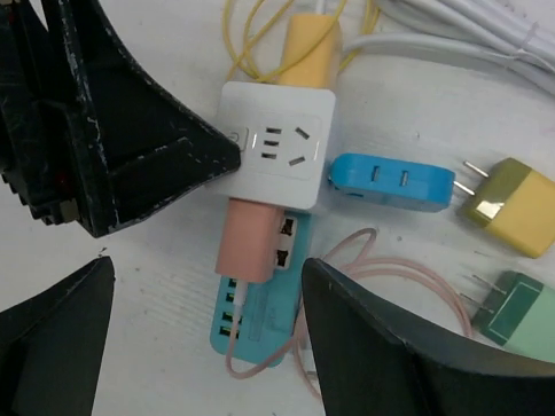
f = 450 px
If the image were flipped only top to bottom, which side of the olive-yellow plug at x=521, y=208 would the blue plug at x=412, y=186 be on, right or left?
left
Which would a vertical shutter slit moving right-to-left across the frame expose last, the olive-yellow plug at x=521, y=208 or the blue plug at x=412, y=186?
the blue plug
